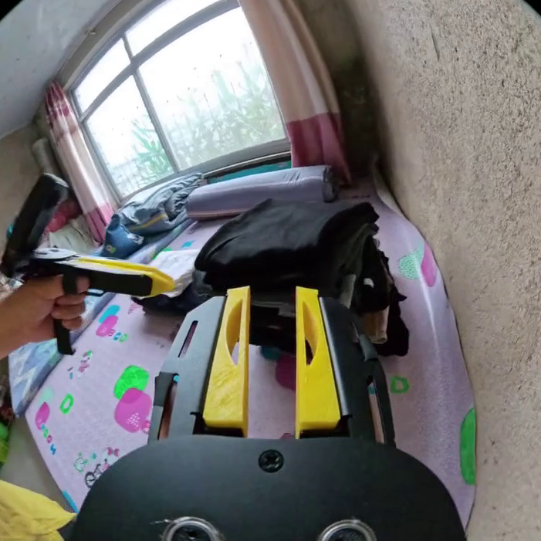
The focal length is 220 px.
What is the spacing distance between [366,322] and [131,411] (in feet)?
2.200

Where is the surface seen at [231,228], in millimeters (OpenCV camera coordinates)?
(-79, -84, 430)

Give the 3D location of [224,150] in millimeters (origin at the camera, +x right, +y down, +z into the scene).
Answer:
(-414, -1115, 1835)

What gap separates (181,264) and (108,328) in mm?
528

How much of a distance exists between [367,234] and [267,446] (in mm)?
390

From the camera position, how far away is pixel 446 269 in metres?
0.426

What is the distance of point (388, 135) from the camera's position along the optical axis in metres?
0.894

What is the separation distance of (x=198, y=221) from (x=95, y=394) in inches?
52.30

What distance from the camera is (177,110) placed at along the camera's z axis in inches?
65.95

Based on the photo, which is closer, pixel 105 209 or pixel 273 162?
pixel 273 162

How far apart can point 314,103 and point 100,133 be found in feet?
8.778

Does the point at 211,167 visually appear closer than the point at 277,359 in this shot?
No

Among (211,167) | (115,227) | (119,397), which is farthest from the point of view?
(211,167)

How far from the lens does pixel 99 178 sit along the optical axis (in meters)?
2.168

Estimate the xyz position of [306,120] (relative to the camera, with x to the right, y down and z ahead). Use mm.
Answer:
(222, -939, 1177)

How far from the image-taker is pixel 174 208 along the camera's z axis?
1477 millimetres

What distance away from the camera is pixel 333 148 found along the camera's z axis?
1.198 m

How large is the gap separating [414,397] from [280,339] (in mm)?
317

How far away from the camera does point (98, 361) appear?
0.676 metres

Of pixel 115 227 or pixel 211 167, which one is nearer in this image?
pixel 115 227

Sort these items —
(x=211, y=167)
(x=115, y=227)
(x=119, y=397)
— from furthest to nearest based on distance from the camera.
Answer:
1. (x=211, y=167)
2. (x=115, y=227)
3. (x=119, y=397)

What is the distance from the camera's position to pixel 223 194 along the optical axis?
53.81 inches

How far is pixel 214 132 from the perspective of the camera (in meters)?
1.753
